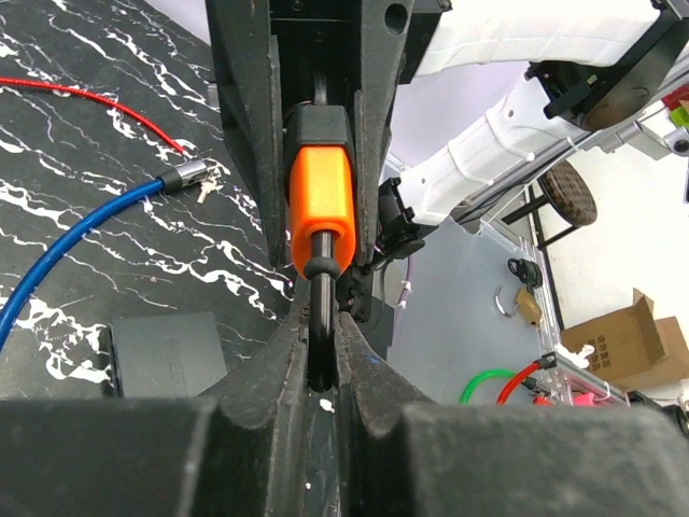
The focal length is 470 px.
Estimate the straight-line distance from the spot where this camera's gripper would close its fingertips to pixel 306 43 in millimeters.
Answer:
106

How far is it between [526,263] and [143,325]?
800 mm

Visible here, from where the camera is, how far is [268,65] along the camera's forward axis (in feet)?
0.490

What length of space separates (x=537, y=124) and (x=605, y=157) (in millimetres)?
2748

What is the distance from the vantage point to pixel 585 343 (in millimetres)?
2259

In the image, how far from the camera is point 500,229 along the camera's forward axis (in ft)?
3.404

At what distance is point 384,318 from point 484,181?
0.805 feet

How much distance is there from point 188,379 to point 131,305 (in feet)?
0.310

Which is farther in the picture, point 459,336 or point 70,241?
point 459,336

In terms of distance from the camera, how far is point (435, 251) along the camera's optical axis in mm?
832

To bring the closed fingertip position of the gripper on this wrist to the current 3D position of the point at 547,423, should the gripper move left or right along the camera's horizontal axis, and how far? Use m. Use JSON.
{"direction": "right", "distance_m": 0.022}

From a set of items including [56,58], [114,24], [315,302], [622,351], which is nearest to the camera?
[315,302]

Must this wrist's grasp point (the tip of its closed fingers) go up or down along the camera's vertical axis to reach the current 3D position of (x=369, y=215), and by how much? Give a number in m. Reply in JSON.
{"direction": "up", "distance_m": 0.033}

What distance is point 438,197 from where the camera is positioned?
54.0 centimetres

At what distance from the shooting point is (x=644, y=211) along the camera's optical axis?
250.1cm

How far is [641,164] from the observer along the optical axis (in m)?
2.638

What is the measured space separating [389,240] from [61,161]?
0.379 meters

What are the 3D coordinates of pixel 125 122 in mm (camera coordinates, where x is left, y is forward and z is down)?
(259, 540, -161)

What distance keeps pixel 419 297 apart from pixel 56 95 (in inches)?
21.78

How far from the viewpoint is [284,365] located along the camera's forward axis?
0.095 meters

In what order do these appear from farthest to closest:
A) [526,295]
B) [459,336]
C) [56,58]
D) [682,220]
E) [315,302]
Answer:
[682,220] → [526,295] → [459,336] → [56,58] → [315,302]

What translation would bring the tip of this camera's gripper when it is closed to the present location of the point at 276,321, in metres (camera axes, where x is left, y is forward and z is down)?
(0.073, 0.396, 0.055)

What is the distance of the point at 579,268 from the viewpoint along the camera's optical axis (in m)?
2.595

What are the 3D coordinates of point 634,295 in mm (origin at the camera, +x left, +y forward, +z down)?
(-1352, 2202, 174)

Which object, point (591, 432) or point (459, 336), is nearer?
point (591, 432)

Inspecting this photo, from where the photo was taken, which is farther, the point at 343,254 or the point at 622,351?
the point at 622,351

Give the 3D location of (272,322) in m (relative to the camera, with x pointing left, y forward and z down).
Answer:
(0.084, 0.541, 0.075)
